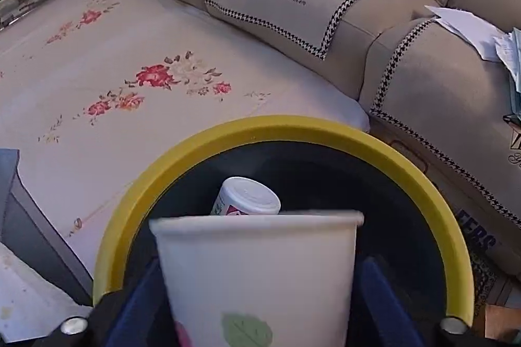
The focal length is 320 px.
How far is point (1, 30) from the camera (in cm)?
133.3
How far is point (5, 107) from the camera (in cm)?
93.6
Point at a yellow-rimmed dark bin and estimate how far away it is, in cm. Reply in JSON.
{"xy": [453, 234], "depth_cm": 18.3}
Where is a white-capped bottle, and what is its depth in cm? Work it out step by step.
Location: (249, 197)
Edges: (217, 196), (276, 195)
Span in pixels = √((276 − 217)² + (196 − 195)²) = 59 px
Real span ≈ 4.5 cm
Distance from the camera = focal length × real span / span in pixels = 320 × 4.5 / 59 = 24.4 cm
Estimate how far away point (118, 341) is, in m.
0.071
